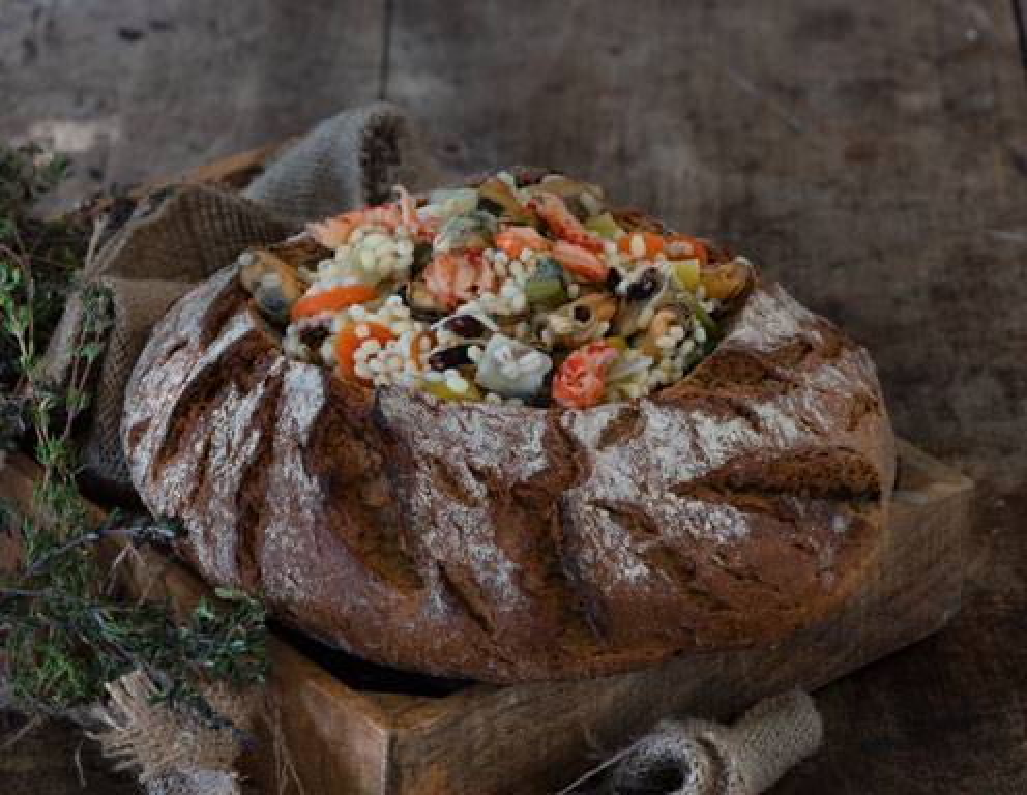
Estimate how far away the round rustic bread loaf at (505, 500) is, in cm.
100.8
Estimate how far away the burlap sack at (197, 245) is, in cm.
123.1
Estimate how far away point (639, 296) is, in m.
1.052
